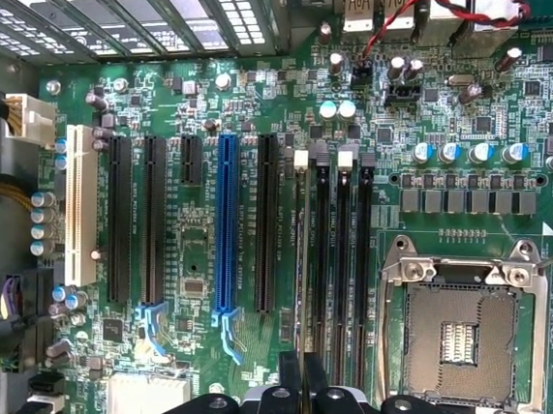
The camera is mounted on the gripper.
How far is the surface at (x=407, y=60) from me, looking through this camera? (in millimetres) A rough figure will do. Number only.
191
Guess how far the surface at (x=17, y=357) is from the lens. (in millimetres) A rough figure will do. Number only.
189
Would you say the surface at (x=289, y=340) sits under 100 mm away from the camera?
No.
